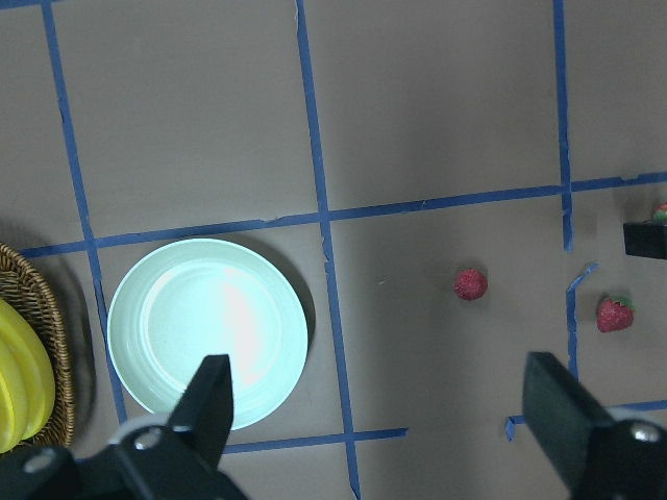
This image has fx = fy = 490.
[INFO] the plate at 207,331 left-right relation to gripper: left
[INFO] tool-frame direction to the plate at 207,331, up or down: down
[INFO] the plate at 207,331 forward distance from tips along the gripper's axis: 31.8 cm
